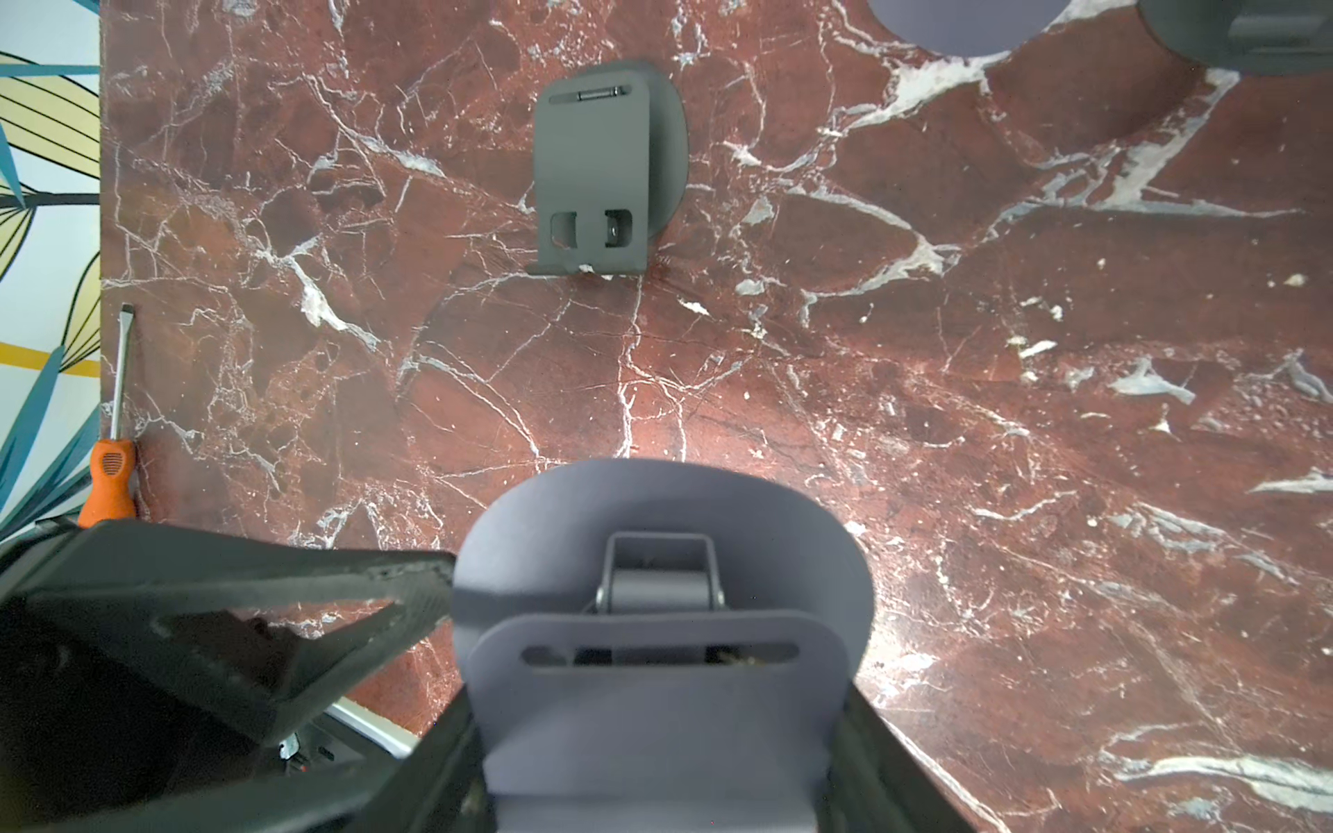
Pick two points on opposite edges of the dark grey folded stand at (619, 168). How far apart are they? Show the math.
Physical size ≈ 7.4 cm
Edges: (533, 165), (687, 172)
Apparent size = sqrt((687 - 533)^2 + (172 - 165)^2) = 154 px
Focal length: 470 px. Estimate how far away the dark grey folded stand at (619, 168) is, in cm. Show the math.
Distance = focal length * physical size / apparent size = 470 * 7.4 / 154 = 22.6 cm
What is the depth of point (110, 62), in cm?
33.6
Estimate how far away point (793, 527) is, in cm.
8.4
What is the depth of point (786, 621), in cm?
7.3
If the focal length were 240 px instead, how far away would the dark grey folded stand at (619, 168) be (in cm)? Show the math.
Distance = focal length * physical size / apparent size = 240 * 7.4 / 154 = 11.5 cm
